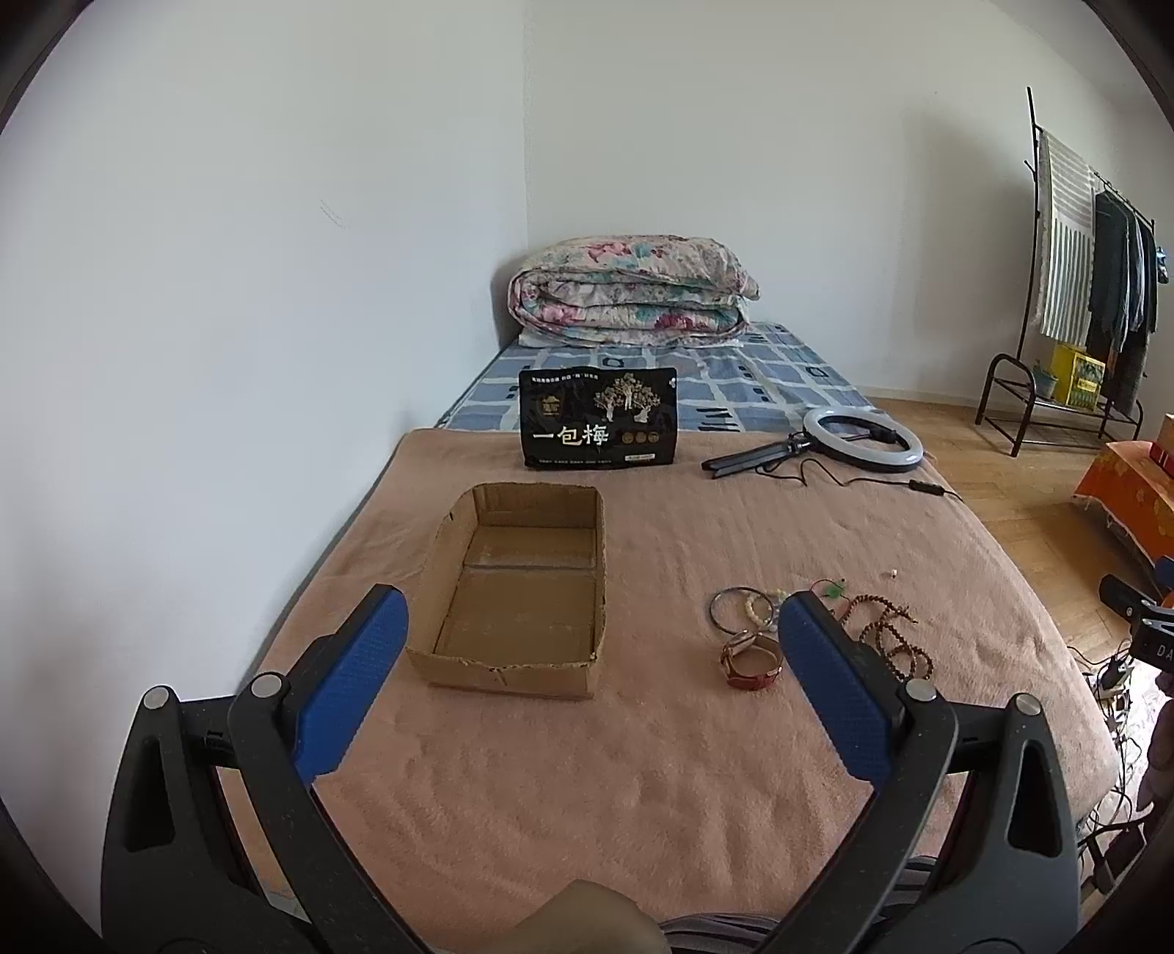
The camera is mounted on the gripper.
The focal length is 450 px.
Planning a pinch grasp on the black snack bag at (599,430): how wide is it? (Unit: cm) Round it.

15 centimeters.

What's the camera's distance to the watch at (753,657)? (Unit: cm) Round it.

38 centimeters.

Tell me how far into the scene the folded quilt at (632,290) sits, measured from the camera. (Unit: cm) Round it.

123 centimeters.

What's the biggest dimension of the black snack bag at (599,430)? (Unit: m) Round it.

0.23 meters.

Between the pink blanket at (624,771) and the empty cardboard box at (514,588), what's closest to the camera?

The pink blanket.

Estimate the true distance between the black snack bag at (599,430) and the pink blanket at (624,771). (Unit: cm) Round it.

47 centimeters.

